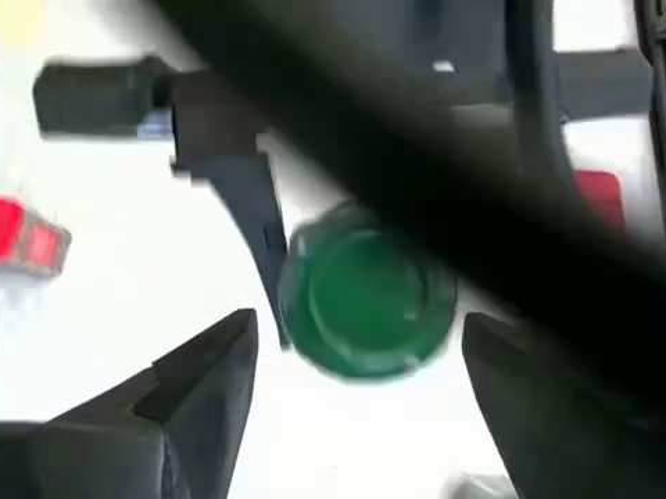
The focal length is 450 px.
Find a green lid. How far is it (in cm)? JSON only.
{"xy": [365, 300], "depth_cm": 11.2}
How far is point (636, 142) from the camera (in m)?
0.469
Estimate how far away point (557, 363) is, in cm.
7.5
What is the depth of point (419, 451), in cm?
38.0
